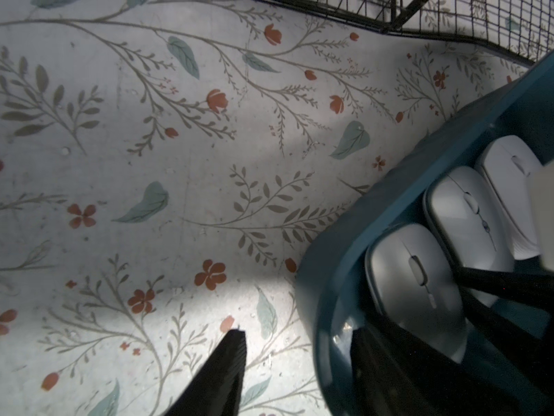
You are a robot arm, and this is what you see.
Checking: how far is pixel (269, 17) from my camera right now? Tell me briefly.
Pixel (269, 17) appears at a camera distance of 14.3 cm.
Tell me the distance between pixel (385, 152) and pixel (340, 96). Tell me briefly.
Pixel (340, 96) lies at a distance from pixel (385, 152) of about 4.9 cm.
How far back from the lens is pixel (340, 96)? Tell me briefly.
From where the picture was taken, pixel (340, 96) is about 15.5 cm away.
